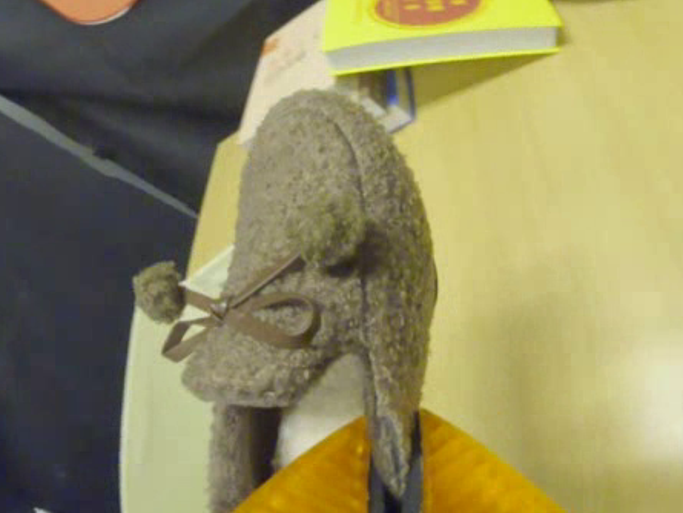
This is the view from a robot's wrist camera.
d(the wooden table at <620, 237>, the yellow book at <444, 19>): 0.334 meters
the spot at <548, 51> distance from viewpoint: 0.462 meters
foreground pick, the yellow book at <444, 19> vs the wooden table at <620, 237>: the wooden table
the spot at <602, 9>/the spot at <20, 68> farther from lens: the spot at <20, 68>
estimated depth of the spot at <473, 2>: 0.496 meters
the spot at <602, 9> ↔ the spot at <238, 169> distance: 0.627 meters
